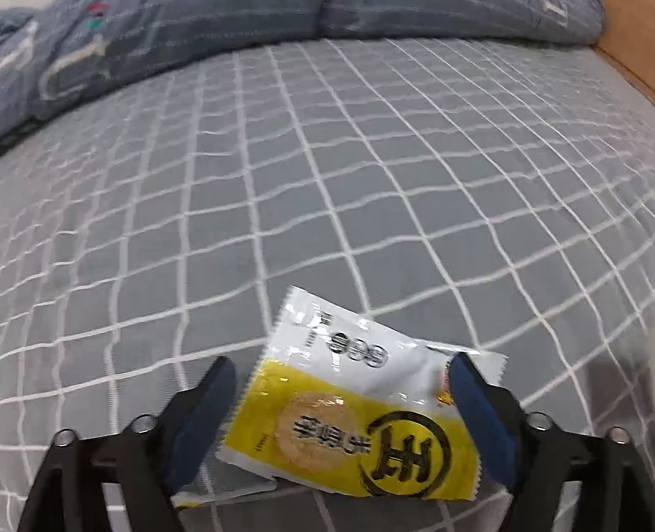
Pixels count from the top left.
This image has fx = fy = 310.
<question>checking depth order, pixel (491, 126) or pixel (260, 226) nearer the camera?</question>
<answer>pixel (260, 226)</answer>
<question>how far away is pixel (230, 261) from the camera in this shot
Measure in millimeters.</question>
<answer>178 mm</answer>
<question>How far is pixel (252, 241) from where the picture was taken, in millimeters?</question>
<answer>187 mm</answer>
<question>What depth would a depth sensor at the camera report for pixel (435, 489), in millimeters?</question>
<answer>99 mm</answer>
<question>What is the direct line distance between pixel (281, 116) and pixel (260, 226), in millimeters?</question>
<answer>142 mm</answer>
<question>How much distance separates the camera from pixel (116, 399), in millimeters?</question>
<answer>129 mm</answer>
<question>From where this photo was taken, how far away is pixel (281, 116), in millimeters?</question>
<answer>273 mm</answer>
